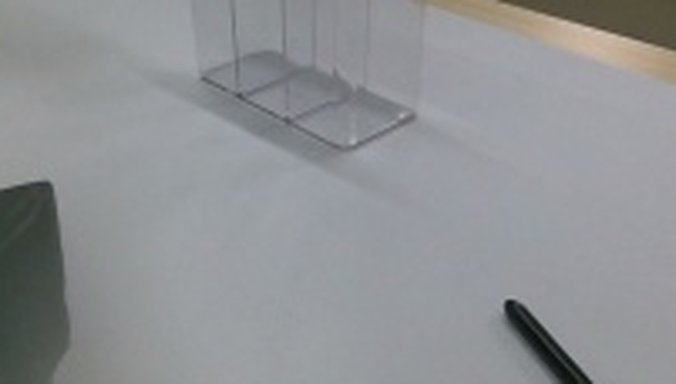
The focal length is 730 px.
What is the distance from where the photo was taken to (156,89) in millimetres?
422

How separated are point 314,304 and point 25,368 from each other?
19.1 centimetres

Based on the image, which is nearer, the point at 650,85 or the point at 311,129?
the point at 311,129

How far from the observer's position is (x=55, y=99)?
1.349 feet

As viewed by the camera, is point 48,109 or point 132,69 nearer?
point 48,109

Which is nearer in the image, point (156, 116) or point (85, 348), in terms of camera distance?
point (85, 348)

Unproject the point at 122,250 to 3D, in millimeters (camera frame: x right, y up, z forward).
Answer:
(-87, -24, 296)

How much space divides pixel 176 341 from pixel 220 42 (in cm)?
20.0

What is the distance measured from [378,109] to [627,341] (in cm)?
16.6

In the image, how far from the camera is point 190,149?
1.191 feet

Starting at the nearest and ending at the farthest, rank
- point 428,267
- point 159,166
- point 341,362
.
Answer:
point 341,362
point 428,267
point 159,166

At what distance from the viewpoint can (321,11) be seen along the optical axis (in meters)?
0.329

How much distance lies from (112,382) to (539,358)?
0.141 metres

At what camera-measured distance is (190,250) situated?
296mm

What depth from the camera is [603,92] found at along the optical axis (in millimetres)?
418

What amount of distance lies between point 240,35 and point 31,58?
0.163 meters

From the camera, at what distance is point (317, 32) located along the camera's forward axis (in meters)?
0.337

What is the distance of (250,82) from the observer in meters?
0.394

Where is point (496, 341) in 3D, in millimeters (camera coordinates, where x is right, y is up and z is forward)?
(54, -51, 252)

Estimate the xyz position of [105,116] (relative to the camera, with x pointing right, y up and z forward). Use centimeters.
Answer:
(-12.6, 4.1, 39.3)

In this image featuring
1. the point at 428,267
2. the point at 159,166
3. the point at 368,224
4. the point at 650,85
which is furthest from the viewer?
the point at 650,85

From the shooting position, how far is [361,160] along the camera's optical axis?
1.162 feet

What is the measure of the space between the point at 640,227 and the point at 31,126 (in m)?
0.305
